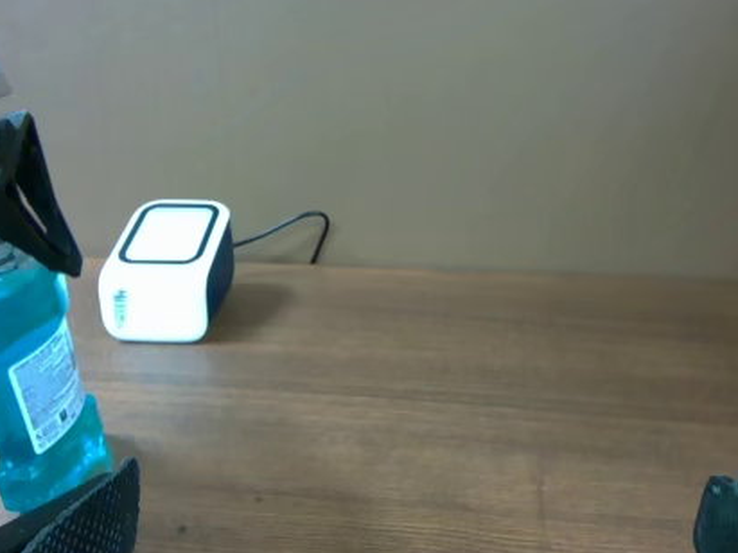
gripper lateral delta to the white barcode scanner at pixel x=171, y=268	Left: 8.0 inches.
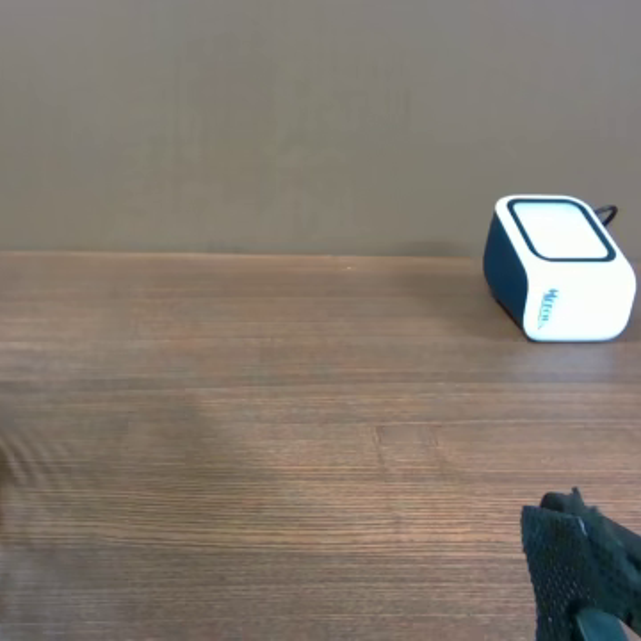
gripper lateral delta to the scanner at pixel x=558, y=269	Right: 9.8 inches.
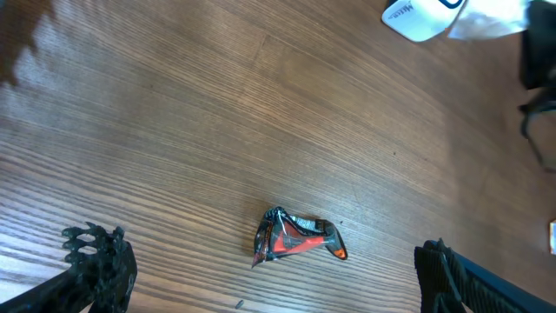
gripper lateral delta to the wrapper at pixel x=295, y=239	Right: 0.8 inches.
